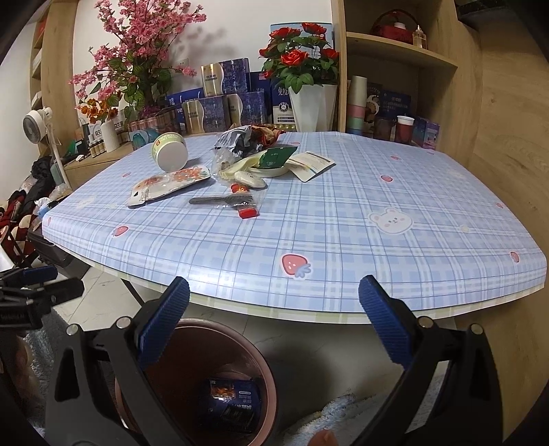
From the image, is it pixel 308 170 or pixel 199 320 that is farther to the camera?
pixel 308 170

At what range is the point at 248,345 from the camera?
275 mm

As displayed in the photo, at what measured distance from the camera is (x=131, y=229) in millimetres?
259

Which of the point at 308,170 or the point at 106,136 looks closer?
the point at 308,170

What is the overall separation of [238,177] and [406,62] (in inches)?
36.10

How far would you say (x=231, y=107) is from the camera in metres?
0.85

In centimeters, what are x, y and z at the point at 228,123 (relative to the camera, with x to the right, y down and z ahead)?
(-21.2, -43.8, 87.5)

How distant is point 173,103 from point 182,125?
6.06 inches

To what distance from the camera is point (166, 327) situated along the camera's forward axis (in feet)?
0.25

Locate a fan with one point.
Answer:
(38, 123)

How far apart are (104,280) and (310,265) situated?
1064 millimetres

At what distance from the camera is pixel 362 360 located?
1.641ft

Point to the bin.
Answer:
[264,371]

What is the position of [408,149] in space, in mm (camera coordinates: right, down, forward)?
(421, -223, 543)

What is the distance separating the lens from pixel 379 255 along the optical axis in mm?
205

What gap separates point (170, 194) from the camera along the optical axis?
0.34m

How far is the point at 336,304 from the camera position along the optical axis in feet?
0.58

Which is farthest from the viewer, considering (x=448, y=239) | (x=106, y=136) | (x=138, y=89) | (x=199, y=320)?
(x=106, y=136)

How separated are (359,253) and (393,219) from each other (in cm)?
9.2
